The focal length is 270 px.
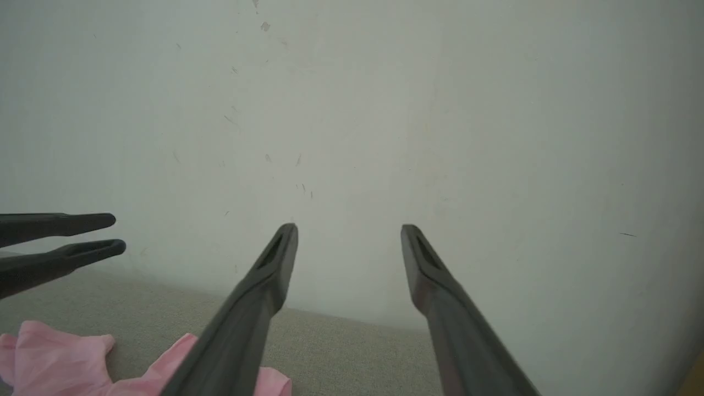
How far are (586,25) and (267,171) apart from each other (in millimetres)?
645

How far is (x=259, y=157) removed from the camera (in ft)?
1.822

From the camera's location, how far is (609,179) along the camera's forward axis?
503 mm

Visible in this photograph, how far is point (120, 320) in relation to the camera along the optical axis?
0.371m

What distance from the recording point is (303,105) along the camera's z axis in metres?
0.526

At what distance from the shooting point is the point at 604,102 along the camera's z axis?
1.559 ft

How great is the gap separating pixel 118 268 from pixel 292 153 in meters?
0.530

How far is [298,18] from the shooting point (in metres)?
0.496

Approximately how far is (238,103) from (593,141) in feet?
2.234

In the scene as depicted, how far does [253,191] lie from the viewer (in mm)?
573

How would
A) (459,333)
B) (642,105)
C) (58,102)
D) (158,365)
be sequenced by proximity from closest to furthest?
(459,333), (158,365), (642,105), (58,102)

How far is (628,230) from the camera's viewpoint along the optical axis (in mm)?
520

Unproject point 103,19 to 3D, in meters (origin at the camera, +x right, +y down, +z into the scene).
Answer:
(-0.507, -0.368, 0.529)

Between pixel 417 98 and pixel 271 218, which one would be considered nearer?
pixel 417 98

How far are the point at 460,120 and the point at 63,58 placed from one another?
845 millimetres

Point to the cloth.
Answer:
[49, 358]

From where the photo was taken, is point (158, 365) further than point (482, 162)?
No

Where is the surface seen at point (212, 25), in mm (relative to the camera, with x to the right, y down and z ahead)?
(-264, -332, 512)
